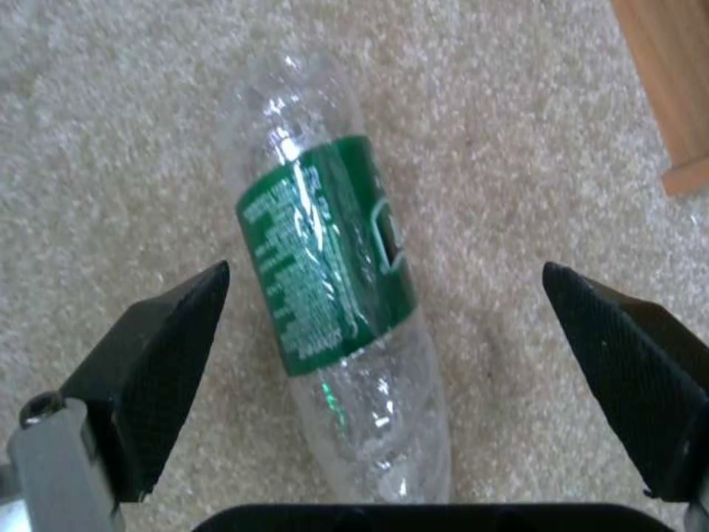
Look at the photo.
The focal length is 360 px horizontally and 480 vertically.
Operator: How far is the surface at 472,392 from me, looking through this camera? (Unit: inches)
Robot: around 7.5 inches
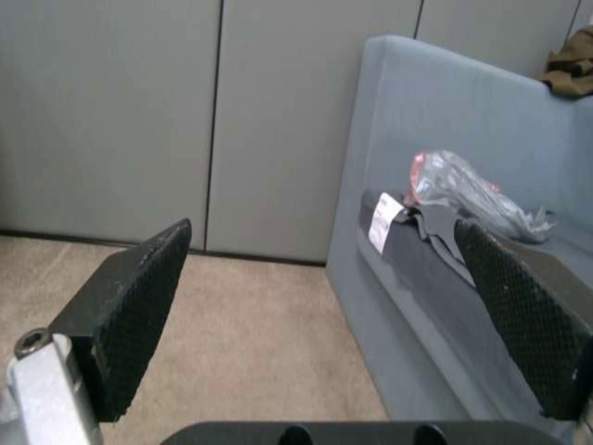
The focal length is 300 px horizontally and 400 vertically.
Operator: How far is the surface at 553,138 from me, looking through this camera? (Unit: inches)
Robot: around 37.0 inches
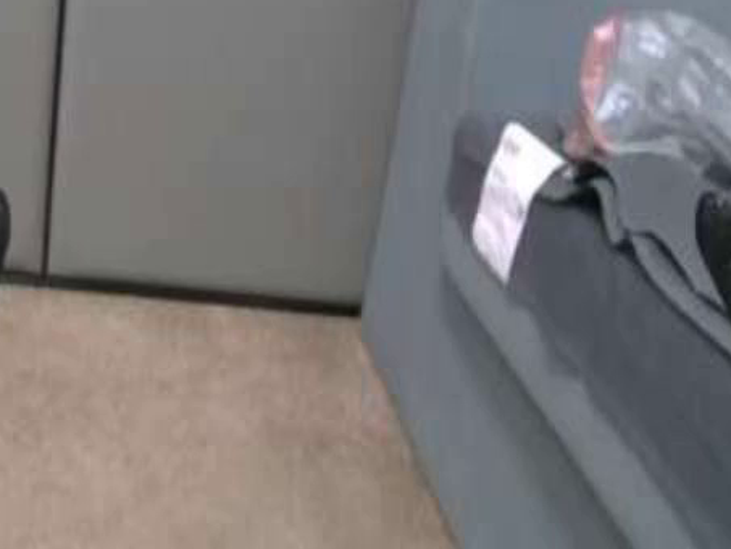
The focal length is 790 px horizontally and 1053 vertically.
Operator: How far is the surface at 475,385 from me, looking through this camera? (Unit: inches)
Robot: around 30.2 inches
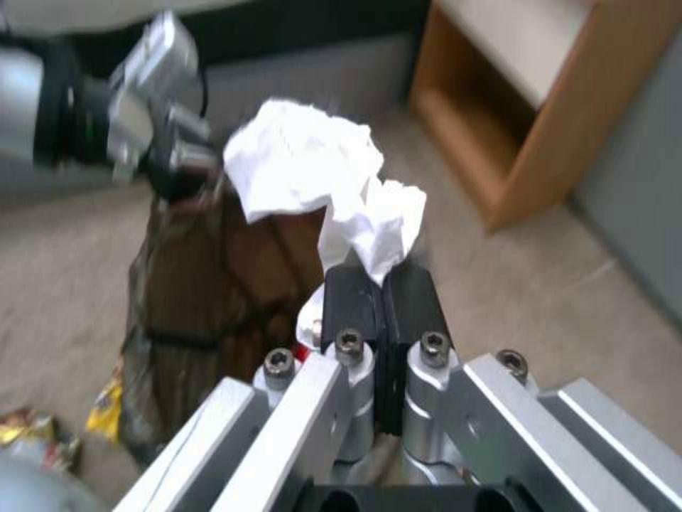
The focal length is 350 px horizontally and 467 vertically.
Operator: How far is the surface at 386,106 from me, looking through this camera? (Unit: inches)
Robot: around 39.9 inches
